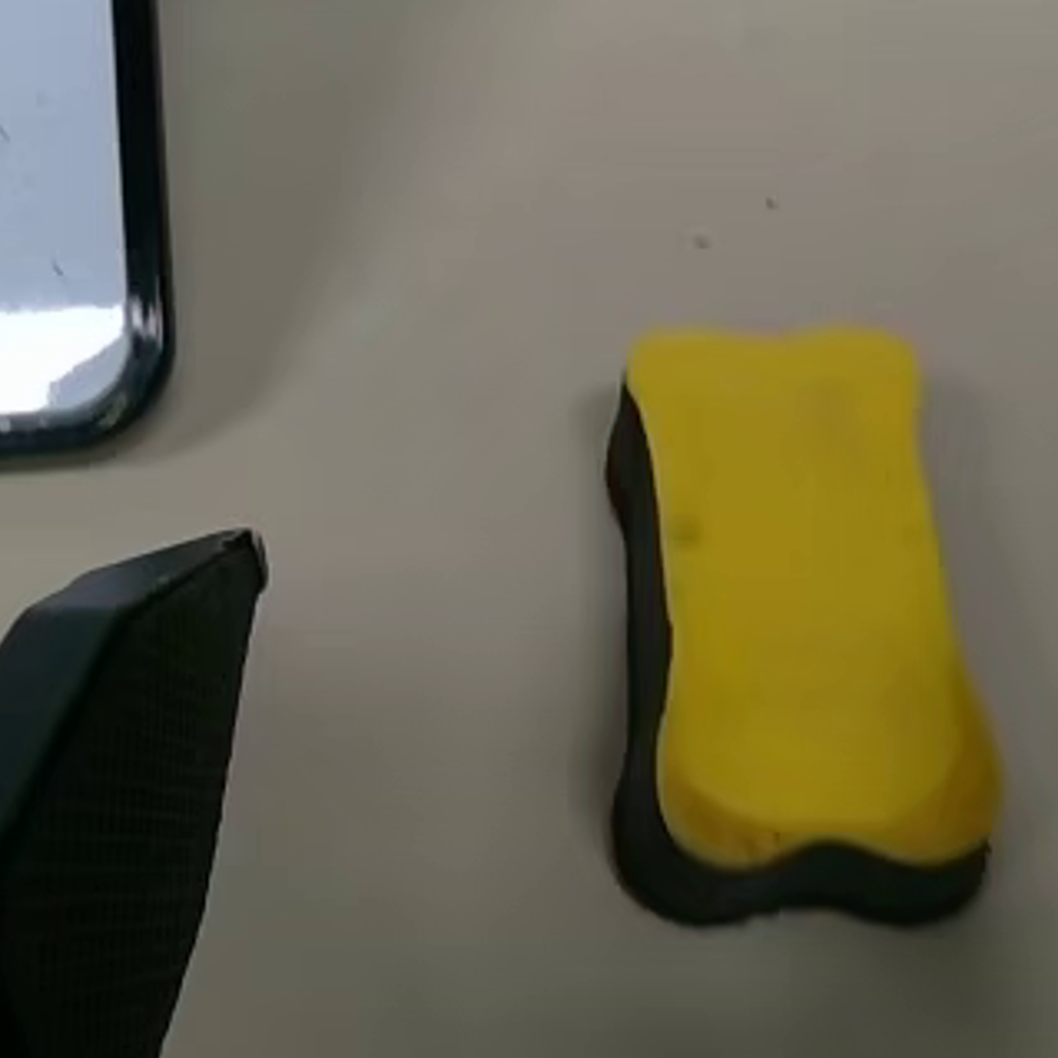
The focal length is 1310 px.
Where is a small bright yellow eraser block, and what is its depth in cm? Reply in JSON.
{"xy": [820, 708], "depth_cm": 12.7}
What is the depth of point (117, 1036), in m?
0.07
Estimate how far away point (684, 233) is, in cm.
20.0
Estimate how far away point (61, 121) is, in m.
0.17
